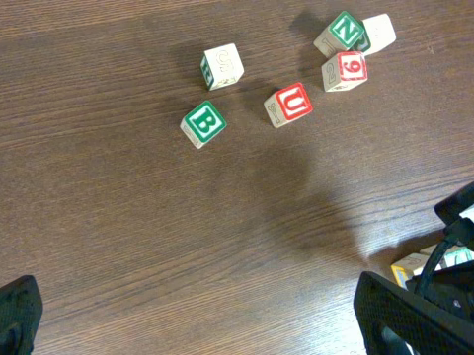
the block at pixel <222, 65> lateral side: right
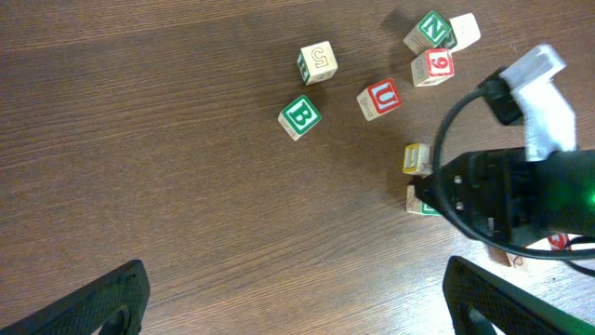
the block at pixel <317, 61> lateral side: right
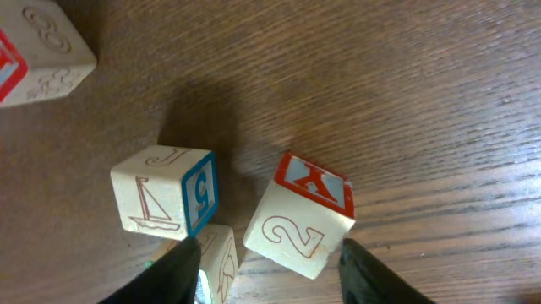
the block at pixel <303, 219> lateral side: right
